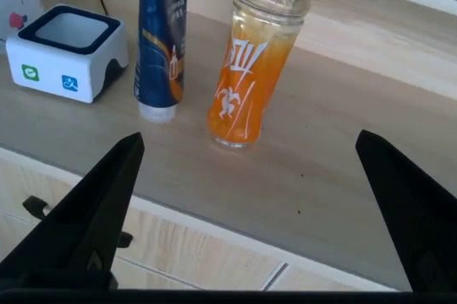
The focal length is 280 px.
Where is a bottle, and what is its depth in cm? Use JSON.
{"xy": [162, 13], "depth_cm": 23.6}
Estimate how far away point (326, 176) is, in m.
0.330
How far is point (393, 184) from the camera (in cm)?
9.6
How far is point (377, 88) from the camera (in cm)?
51.0
